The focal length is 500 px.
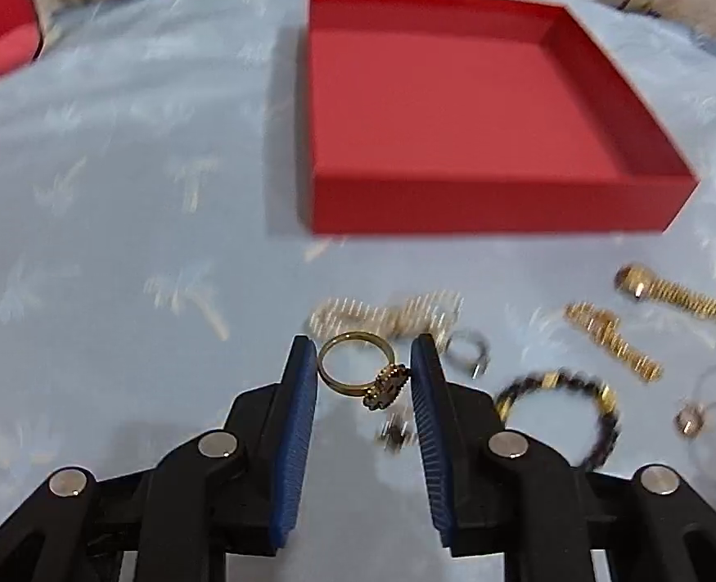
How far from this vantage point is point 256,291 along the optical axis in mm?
245

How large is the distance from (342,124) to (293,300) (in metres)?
0.15

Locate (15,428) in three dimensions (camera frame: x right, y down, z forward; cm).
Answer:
(-14.9, 6.6, 17.9)

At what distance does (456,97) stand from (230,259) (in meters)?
0.22

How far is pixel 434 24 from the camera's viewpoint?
1.324 feet

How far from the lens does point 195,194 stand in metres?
0.29

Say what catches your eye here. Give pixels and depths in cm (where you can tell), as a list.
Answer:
- dark stone [388, 387]
- red box [484, 203]: 26.0 cm
- small hoop earring [689, 420]
- silver ring [468, 350]
- pearl bracelet [386, 318]

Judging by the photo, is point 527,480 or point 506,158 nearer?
point 527,480

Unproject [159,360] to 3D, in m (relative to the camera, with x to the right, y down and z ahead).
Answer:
(-0.089, 0.033, 0.214)

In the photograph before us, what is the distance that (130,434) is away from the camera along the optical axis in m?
0.19

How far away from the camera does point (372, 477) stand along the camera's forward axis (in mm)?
191

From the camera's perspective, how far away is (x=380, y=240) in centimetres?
27.5

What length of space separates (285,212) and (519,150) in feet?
0.57

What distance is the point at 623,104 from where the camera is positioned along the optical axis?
12.97 inches

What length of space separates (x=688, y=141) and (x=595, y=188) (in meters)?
0.23

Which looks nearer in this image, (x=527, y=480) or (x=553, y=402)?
(x=527, y=480)

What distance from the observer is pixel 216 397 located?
0.677 ft

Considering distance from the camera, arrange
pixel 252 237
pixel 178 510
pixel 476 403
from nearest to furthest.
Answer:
1. pixel 178 510
2. pixel 476 403
3. pixel 252 237
